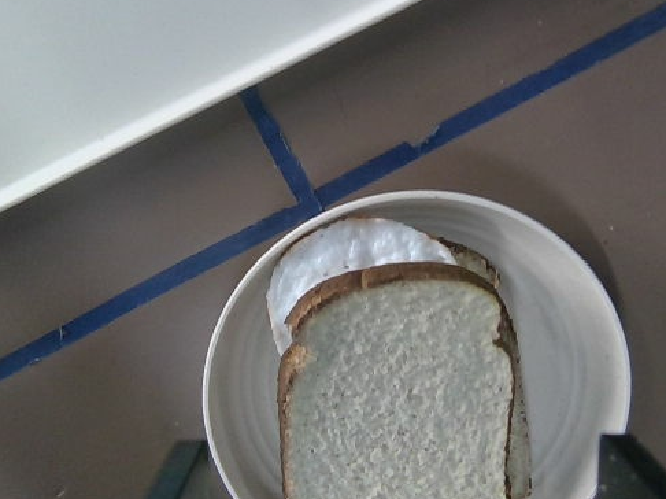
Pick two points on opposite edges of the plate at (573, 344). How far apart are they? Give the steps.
True size ≈ 19.3 cm
Opposite edges: (204, 370), (629, 370)
Size in pixels = 629 - 204 = 425 px
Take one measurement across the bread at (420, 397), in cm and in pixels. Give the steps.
True size ≈ 10.2 cm
Opposite edges: (278, 405), (513, 393)
Size in pixels = √((513 - 278)² + (405 - 393)²) = 235 px
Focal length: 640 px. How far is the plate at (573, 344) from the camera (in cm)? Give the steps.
Depth = focal length · true size / size in pixels = 640 · 19.3 / 425 = 29.1 cm
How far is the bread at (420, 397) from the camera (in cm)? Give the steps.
Depth = focal length · true size / size in pixels = 640 · 10.2 / 235 = 27.8 cm
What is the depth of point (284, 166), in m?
0.297
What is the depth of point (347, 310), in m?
0.260
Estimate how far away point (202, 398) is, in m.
0.322
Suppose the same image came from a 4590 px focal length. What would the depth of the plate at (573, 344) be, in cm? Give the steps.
Depth = focal length · true size / size in pixels = 4590 · 19.3 / 425 = 208.4 cm
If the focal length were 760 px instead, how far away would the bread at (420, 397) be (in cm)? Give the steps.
Depth = focal length · true size / size in pixels = 760 · 10.2 / 235 = 33.0 cm
